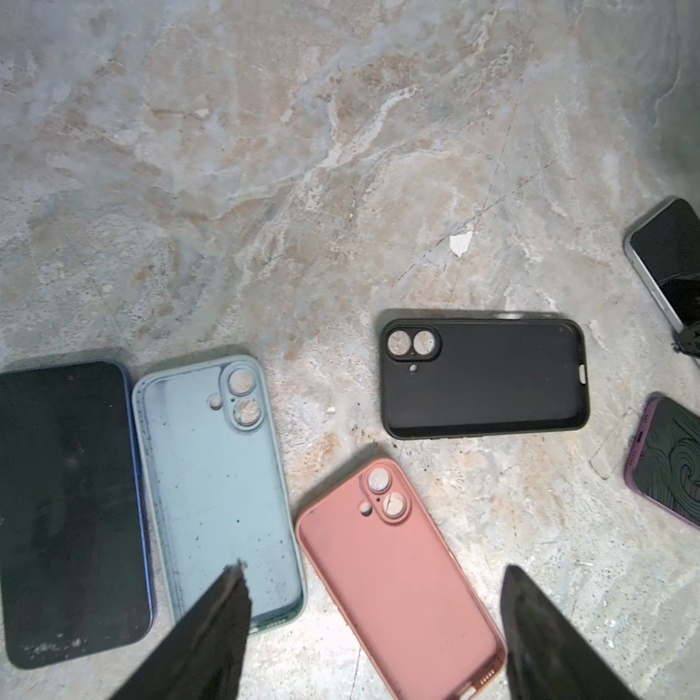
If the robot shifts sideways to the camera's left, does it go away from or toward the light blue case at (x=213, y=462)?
toward
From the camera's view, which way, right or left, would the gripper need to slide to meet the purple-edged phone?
right
